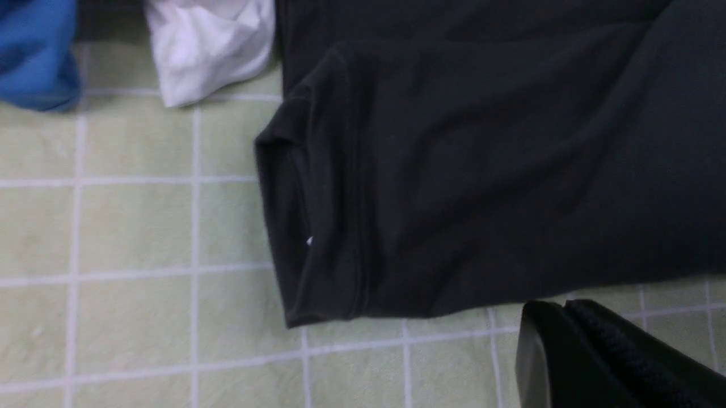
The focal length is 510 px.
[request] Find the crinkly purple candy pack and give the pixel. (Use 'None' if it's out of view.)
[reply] None
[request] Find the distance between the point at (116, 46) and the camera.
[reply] Estimated at 23.1 cm.
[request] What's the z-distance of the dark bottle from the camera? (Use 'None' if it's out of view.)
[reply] None
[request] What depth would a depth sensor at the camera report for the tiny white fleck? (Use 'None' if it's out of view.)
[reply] Approximately 20.8 cm.
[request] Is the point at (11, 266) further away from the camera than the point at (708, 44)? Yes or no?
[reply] No
